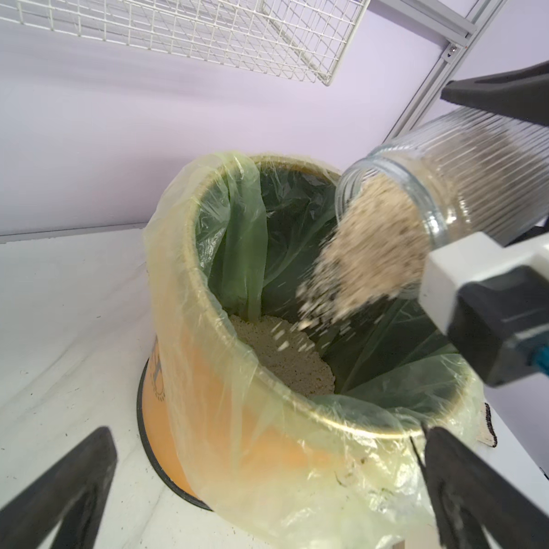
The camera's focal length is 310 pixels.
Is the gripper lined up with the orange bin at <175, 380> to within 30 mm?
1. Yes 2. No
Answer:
2.
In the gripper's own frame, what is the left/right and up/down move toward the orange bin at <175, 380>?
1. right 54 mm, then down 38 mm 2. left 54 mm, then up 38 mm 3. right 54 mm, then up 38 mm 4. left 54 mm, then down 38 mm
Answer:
4.
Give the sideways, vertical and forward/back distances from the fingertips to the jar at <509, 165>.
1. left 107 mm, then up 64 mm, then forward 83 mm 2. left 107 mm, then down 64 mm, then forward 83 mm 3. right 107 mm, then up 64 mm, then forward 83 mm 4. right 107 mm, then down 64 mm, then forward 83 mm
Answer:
3.
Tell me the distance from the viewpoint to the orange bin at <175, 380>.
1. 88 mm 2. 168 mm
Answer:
2.
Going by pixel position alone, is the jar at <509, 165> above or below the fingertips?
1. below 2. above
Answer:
2.
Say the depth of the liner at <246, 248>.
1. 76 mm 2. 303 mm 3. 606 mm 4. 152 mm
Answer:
2.
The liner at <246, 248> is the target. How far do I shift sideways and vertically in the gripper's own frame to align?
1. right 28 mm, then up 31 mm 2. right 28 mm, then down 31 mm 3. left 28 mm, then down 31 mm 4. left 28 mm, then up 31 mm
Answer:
3.
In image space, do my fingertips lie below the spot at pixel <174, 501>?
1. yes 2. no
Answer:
2.
